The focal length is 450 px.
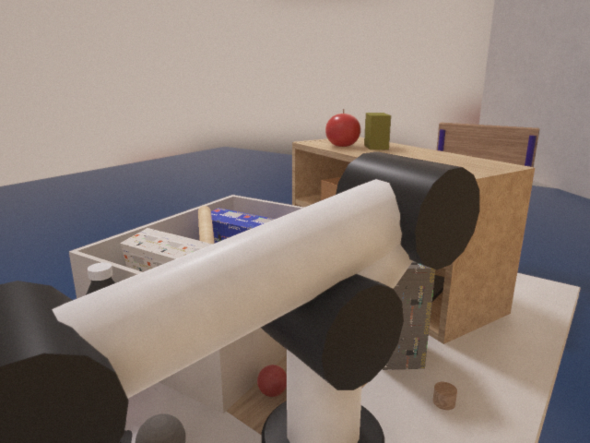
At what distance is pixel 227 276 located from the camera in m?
0.357

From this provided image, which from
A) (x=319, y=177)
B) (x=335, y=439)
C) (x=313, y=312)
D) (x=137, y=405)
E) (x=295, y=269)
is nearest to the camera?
(x=295, y=269)

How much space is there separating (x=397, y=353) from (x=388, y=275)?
27.3 centimetres

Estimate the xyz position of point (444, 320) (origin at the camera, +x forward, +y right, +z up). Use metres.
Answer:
(0.746, 0.248, -0.164)

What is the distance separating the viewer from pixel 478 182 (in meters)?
0.691

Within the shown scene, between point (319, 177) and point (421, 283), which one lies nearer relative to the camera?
point (421, 283)

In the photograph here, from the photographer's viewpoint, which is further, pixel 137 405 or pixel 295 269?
pixel 137 405

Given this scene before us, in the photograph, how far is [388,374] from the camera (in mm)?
682

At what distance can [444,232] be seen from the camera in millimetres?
467

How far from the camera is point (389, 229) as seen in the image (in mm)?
443

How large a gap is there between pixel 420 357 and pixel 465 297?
14.0 cm

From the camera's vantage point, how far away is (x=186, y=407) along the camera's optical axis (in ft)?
2.016

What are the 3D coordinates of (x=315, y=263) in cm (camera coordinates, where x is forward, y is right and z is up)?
(39.6, 1.8, -3.7)

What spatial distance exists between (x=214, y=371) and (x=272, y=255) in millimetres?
283

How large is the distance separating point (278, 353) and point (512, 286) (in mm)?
451

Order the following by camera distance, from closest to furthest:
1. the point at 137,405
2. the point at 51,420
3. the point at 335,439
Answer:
the point at 51,420
the point at 335,439
the point at 137,405

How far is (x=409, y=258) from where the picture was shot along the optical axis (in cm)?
47.3

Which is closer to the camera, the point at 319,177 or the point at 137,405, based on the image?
the point at 137,405

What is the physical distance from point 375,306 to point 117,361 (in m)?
0.233

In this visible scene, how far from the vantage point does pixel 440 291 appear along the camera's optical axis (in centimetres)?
89.7

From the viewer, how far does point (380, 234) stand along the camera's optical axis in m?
0.437

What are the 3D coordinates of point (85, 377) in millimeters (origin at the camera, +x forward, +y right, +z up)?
(278, -129, -96)

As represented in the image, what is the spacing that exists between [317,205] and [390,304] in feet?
0.395
